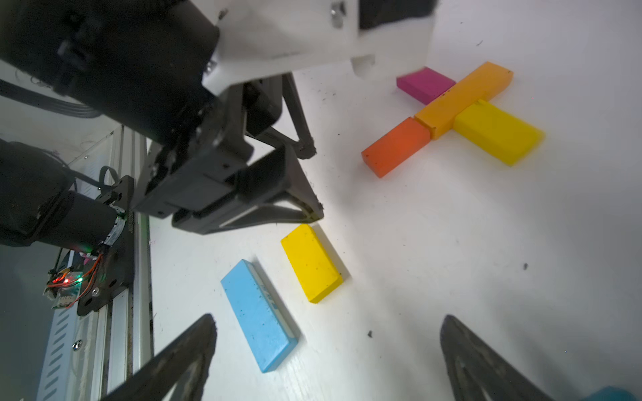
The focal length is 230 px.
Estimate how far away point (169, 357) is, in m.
0.071
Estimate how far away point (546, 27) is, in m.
0.238
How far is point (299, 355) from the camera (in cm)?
17.3
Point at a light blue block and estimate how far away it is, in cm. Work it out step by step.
Pixel: (257, 316)
Endpoints: (234, 266), (281, 361)
Apparent span = sqrt((281 - 234)**2 + (361 - 266)**2) = 106 px
Actual span ~ 8.6 cm
Depth = focal length * actual span / apparent span = 230 * 8.6 / 106 = 18.7 cm
